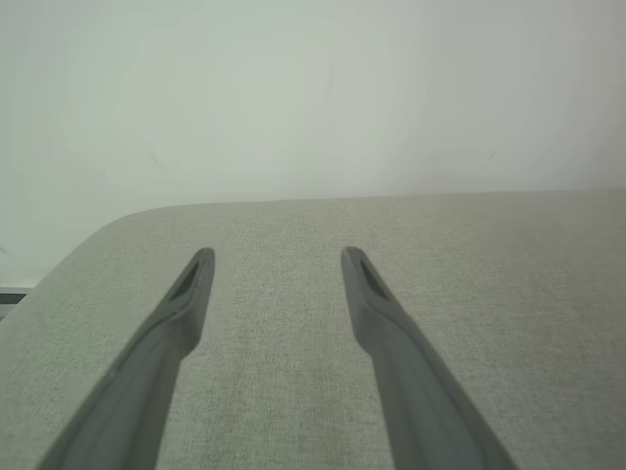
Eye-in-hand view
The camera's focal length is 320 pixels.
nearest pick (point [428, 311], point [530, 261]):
point [428, 311]
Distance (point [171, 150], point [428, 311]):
503 mm
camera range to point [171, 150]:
547 mm
